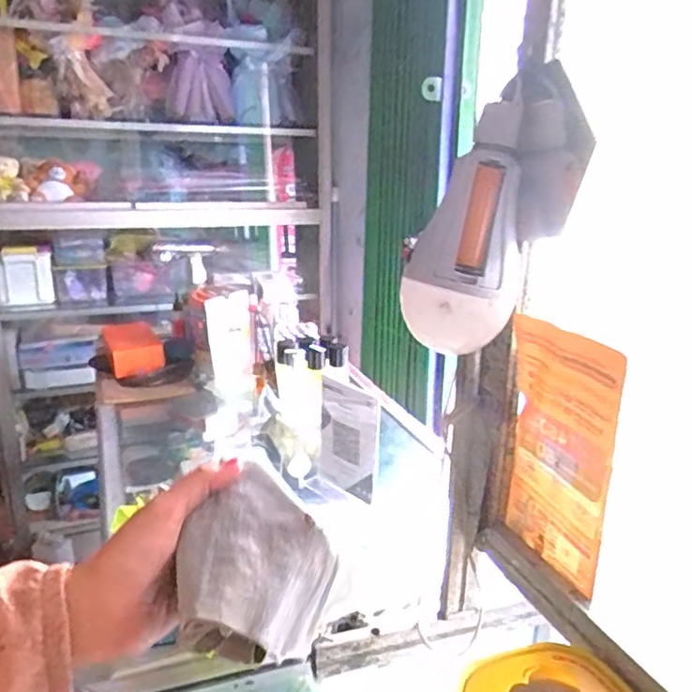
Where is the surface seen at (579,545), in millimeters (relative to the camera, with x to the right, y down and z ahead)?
(159, 136, 417)

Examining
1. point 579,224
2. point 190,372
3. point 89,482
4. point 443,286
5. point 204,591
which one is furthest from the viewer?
point 89,482

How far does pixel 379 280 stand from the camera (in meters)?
2.055

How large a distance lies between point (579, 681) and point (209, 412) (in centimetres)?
93.9

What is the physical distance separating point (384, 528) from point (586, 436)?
69.7 centimetres

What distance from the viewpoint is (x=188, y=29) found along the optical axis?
1879 millimetres

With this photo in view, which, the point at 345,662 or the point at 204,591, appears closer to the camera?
the point at 204,591

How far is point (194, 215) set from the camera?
5.955 feet

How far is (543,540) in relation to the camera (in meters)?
0.452

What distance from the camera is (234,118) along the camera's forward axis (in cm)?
198.5

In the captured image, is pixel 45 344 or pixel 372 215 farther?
pixel 372 215

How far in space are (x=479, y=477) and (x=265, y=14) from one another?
80.50 inches

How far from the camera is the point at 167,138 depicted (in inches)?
81.63

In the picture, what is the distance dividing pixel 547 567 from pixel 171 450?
3.060 ft

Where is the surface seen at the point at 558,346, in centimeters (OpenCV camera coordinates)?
(14.1, 0.0, 40.5)

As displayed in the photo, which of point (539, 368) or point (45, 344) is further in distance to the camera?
point (45, 344)

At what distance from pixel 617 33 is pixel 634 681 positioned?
1.448 ft

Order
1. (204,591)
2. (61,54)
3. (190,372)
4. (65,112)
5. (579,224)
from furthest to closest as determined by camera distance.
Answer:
1. (65,112)
2. (61,54)
3. (190,372)
4. (579,224)
5. (204,591)

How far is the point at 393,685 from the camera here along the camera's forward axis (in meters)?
0.766

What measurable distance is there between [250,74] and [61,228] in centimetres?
75.0

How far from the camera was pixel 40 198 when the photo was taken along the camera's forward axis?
1705 millimetres

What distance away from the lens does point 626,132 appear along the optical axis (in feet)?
1.979

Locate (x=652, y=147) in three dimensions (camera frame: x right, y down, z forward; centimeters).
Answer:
(31.3, -20.3, 62.3)
